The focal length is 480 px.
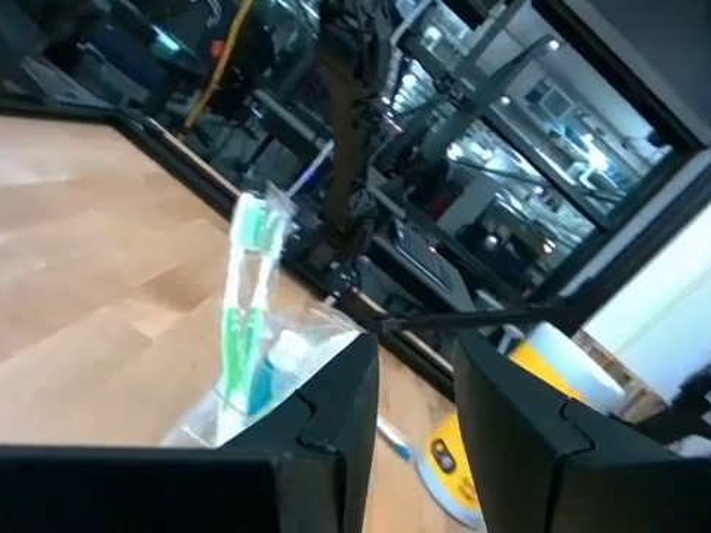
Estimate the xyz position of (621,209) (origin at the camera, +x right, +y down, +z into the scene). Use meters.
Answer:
(1.963, -0.420, 3.464)

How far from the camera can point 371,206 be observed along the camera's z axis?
2.421 ft

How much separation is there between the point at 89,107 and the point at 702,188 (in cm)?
87.7

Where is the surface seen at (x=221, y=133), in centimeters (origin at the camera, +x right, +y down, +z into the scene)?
(-88.0, -87.2, 318.9)

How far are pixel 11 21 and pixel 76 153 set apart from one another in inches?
12.41

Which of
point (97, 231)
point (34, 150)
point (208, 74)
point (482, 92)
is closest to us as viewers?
point (97, 231)

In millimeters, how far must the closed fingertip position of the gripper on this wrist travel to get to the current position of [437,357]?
763

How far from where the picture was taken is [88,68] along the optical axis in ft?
10.45

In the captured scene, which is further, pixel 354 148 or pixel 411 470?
pixel 354 148

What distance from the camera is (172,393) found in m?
0.36

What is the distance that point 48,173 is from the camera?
1.603ft

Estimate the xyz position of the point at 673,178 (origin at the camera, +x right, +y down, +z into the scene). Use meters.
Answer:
(2.274, -0.630, 3.340)

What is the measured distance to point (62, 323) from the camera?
13.42 inches

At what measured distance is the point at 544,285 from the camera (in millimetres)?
3661

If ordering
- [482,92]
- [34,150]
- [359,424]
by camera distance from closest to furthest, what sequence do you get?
[359,424]
[34,150]
[482,92]

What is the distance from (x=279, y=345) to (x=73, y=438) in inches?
5.14

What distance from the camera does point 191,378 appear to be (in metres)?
0.39

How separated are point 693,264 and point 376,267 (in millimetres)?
2737

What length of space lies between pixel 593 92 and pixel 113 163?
11.724ft

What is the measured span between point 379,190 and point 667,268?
8.880ft

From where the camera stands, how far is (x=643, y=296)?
10.008 feet

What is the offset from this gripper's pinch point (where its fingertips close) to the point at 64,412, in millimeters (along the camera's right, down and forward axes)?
(-185, 66, 177)

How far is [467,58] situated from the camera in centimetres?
341.7

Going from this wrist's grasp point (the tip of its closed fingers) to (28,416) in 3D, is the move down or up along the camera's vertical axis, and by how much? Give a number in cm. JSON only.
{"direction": "down", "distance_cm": 6.3}

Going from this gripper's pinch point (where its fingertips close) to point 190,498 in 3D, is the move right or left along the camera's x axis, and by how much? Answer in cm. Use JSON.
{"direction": "left", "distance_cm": 2.6}

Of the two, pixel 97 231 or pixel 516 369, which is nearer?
pixel 516 369
